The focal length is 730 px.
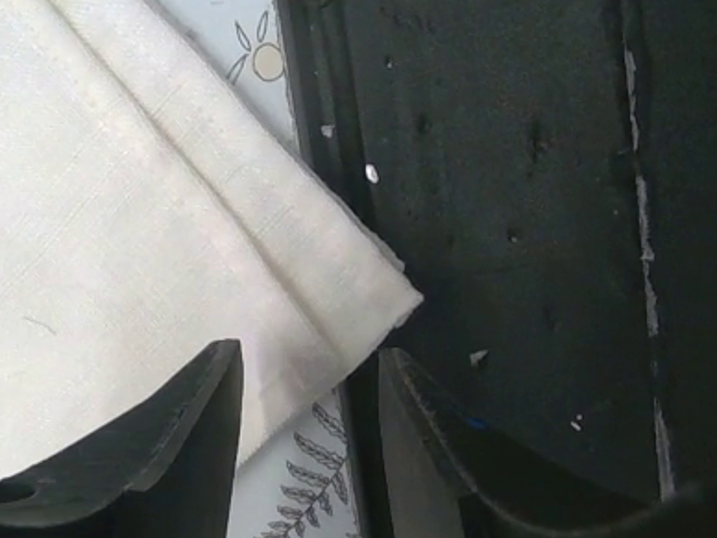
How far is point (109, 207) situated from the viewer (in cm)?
17.2

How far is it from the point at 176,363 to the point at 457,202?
0.255ft

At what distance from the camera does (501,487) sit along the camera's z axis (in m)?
0.078

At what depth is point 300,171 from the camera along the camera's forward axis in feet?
0.533

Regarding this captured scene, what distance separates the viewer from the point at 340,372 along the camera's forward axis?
0.167 m

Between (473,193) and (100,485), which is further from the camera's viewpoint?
(473,193)

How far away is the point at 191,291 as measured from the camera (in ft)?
0.564

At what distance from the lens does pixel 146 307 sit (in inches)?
6.86

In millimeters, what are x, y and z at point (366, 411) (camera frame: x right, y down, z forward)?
(2, 35, 179)

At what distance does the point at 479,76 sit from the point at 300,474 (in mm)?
105

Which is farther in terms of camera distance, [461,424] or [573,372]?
[573,372]

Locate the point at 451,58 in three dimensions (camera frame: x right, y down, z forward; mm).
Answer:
(21, -48, 166)

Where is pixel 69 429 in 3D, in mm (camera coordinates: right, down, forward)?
(-74, 41, 181)

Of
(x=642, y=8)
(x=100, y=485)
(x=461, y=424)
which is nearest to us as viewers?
(x=100, y=485)

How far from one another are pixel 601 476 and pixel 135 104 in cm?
14.1

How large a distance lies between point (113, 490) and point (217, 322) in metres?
0.100

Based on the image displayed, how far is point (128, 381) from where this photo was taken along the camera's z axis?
17.7 cm

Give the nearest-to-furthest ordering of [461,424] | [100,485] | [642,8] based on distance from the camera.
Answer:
[100,485]
[461,424]
[642,8]

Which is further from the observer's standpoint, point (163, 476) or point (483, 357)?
point (483, 357)

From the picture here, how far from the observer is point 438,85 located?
0.167m

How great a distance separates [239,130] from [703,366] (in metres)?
0.119

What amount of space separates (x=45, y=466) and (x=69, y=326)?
0.335 ft

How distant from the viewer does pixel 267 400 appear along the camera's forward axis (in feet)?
0.546
